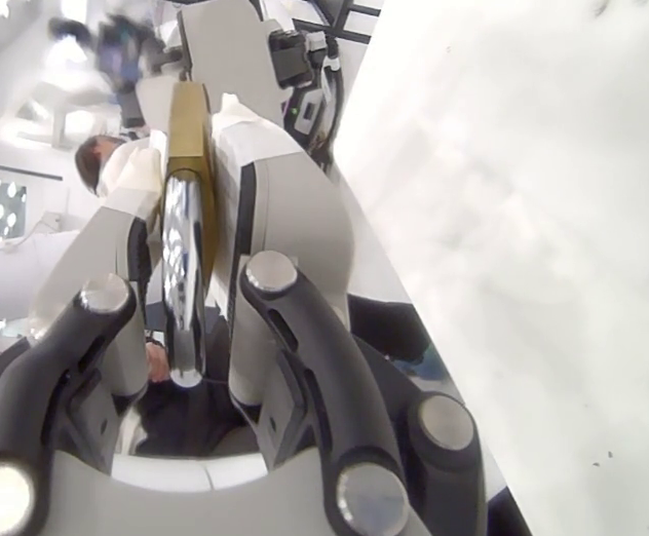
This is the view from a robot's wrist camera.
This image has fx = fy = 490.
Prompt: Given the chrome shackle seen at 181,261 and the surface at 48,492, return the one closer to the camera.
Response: surface at 48,492

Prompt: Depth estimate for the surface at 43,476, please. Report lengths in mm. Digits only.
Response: 62

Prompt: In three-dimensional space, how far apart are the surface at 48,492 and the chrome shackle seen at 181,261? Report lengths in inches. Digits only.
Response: 2.3

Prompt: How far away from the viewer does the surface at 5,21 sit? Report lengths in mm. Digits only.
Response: 4438

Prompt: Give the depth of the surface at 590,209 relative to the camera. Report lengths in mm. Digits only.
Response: 290

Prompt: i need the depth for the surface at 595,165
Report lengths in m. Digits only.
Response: 0.288

